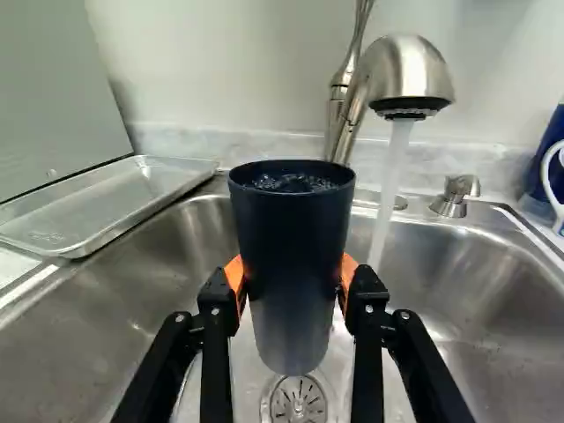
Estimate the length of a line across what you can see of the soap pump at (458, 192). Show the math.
True size ≈ 7.1 cm
Opposite edges: (444, 216), (469, 175)
Size in the image = √((469 - 444)² + (216 - 175)²) = 48 px
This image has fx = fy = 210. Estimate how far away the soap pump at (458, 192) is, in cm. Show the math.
Distance = focal length × true size / size in the image = 210 × 7.1 / 48 = 31.1 cm
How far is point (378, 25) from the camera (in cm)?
33.6
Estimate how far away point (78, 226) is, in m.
0.299
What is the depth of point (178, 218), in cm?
37.4
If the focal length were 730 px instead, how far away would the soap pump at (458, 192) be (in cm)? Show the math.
Distance = focal length × true size / size in the image = 730 × 7.1 / 48 = 108.0 cm
